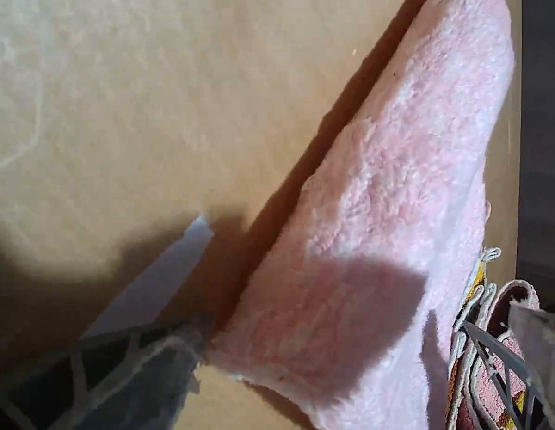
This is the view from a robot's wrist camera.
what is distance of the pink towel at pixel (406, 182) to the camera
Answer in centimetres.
~13.0 centimetres
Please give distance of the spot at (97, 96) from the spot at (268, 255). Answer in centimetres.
~6.1 centimetres
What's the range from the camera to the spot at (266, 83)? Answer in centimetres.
~12.4 centimetres
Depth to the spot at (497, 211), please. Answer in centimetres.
~40.0 centimetres
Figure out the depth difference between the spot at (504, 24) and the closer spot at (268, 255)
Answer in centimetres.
~4.3 centimetres
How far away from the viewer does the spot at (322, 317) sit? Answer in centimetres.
~11.3 centimetres
